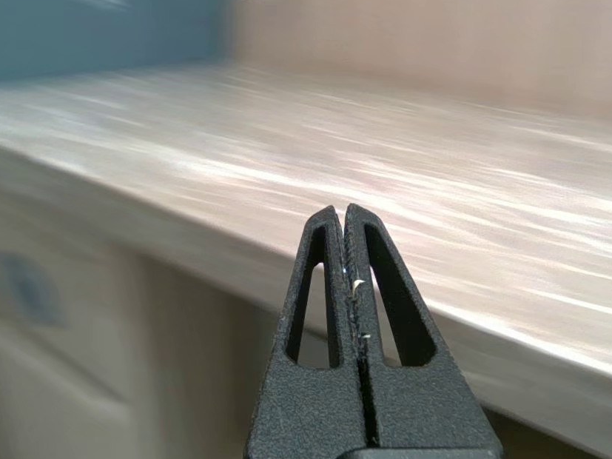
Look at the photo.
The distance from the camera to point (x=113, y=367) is 0.484 m.
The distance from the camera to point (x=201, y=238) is 0.273 m.
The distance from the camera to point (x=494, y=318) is 0.198 m.
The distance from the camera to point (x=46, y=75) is 0.592 m.
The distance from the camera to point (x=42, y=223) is 0.455 m.
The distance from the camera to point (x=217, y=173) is 0.341 m.
